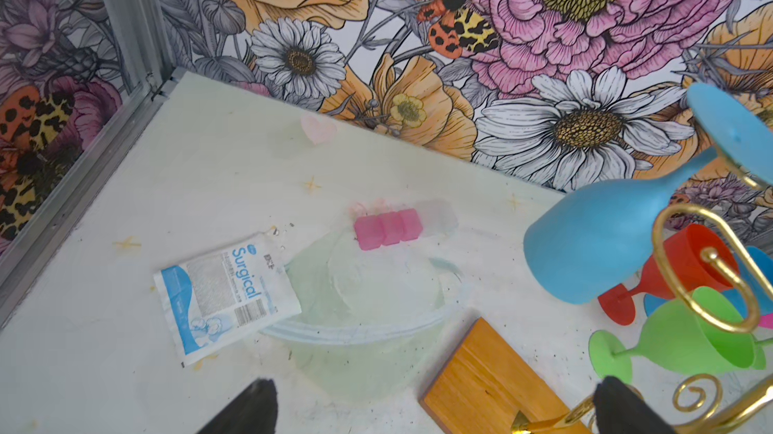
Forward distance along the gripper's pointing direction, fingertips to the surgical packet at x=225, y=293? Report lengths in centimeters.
22.2 cm
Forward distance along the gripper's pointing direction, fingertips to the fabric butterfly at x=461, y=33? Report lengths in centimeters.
44.2 cm
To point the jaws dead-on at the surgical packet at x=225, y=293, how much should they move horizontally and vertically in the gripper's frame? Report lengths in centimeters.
22.0 cm left; 15.5 cm down
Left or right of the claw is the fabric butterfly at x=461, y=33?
Right
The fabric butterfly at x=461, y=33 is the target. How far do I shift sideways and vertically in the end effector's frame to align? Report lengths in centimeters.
3.0 cm right; 6.5 cm up
